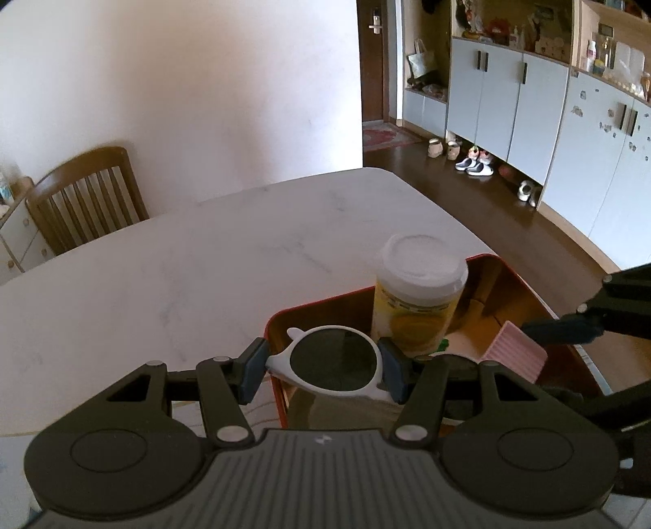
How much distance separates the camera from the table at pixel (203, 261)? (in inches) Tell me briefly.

In camera coordinates, the table at pixel (203, 261) has a depth of 13 in.

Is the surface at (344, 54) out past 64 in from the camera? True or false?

false

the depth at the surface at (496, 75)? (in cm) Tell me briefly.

From the lens, the surface at (496, 75) is about 145 cm away.

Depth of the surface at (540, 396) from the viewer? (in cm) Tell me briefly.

From where the picture was taken, the surface at (540, 396) is about 6 cm away.

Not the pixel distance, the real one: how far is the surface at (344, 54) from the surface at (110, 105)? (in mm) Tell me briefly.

The surface at (344, 54) and the surface at (110, 105) are 822 mm apart.

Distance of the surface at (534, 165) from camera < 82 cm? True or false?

false

